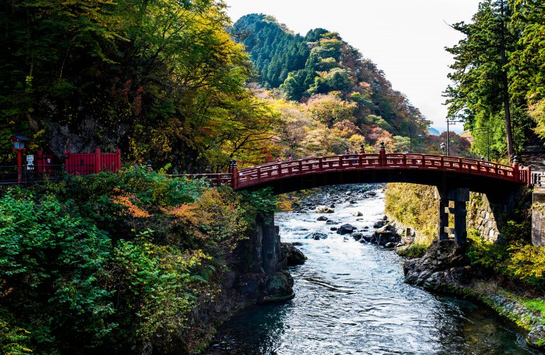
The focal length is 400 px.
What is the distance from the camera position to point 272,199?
955 inches

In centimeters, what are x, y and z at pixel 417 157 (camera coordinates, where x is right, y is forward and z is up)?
(1076, 2930, 148)

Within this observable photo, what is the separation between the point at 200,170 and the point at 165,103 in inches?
217

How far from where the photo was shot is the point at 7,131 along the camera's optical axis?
1808 centimetres

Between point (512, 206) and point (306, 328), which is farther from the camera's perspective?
point (512, 206)

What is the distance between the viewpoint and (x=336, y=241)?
3653cm

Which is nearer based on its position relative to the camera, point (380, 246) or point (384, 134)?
point (380, 246)

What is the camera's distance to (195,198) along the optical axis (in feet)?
57.2

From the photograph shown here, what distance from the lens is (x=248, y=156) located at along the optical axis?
3350cm

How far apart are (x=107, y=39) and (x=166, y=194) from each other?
34.7ft

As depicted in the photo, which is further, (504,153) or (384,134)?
(384,134)

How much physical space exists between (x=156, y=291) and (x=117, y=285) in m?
1.31

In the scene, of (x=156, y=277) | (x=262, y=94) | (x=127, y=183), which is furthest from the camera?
(x=262, y=94)

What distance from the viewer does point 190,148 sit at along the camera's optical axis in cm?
2742

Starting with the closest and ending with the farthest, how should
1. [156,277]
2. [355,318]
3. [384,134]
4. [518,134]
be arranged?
[156,277] → [355,318] → [518,134] → [384,134]

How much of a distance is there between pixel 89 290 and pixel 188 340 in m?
5.29

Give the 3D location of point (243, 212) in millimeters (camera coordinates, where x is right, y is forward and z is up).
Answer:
(-1538, 21125, -1842)

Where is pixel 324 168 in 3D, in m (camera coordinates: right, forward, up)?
(3.32, 25.14, 0.58)

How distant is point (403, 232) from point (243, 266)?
777 inches

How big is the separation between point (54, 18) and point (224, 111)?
38.7 feet

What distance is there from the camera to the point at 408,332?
734 inches

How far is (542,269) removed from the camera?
20.8 meters

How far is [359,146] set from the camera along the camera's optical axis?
61.8 m
